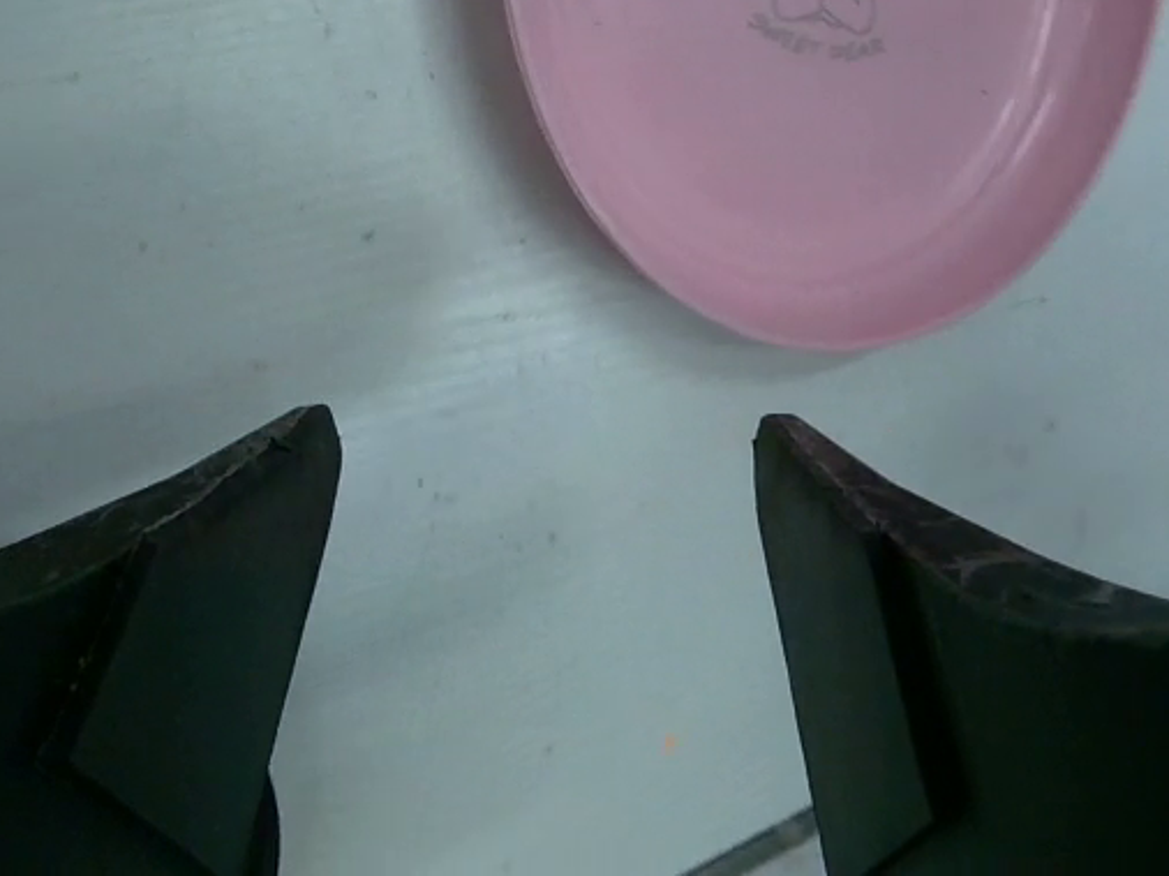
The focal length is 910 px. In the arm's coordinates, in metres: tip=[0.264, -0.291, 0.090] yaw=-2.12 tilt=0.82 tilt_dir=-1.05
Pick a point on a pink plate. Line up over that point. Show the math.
Pink plate: pixel (835, 8)
Where the gripper would land: (410, 348)
Gap right in the picture ≈ 0.118 m
Gap up in the picture ≈ 0.084 m
Picture right, in the arm's axes = (cos(yaw), sin(yaw)) = (cos(-2.12), sin(-2.12)) = (-0.522, -0.853)
Picture up, in the arm's axes = (-sin(yaw), cos(yaw)) = (0.853, -0.522)
Move = gap right × picture right + gap up × picture up = 0.118 × (-0.522, -0.853) + 0.084 × (0.853, -0.522) = (0.010, -0.145) m
New position = tip + move = (0.264, -0.291) + (0.010, -0.145) = (0.274, -0.436) m
Distance to move = √(0.010² + (-0.145)²) = 0.145 m
Lined up already (within 0.02 m)? 0.145 ≥ 0.02, so no
